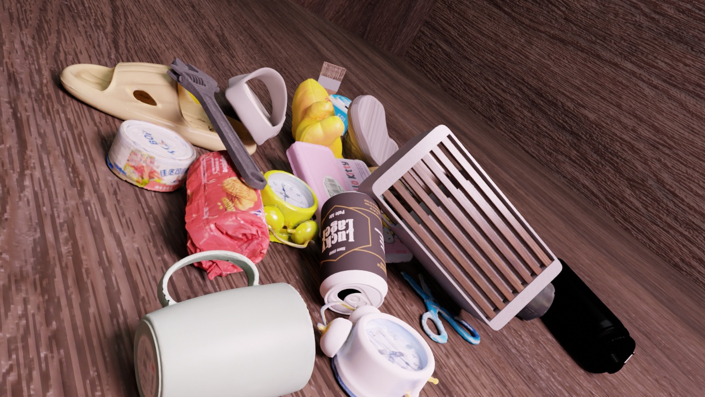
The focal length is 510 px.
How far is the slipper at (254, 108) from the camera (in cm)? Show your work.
Edge pixels: (239, 74), (277, 135)
Physical span across the view ≈ 10.8 cm
Span in pixels = sqrt((277 - 239)^2 + (135 - 74)^2) = 72 px
Distance = focal length * physical span / span in pixels = 510 * 10.8 / 72 = 76.5 cm
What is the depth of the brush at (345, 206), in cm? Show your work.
Edge pixels: (317, 211), (380, 211)
Physical span across the view ≈ 9.6 cm
Span in pixels = 380 - 317 = 63 px
Distance = focal length * physical span / span in pixels = 510 * 9.6 / 63 = 77.7 cm
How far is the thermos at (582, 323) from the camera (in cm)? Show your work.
Edge pixels: (551, 282), (626, 361)
Physical span across the view ≈ 17.3 cm
Span in pixels = sqrt((626 - 551)^2 + (361 - 282)^2) = 109 px
Distance = focal length * physical span / span in pixels = 510 * 17.3 / 109 = 80.9 cm
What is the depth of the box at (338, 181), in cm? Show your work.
Edge pixels: (287, 149), (411, 259)
Physical span across the view ≈ 23.3 cm
Span in pixels = sqrt((411 - 287)^2 + (259 - 149)^2) = 166 px
Distance = focal length * physical span / span in pixels = 510 * 23.3 / 166 = 71.6 cm
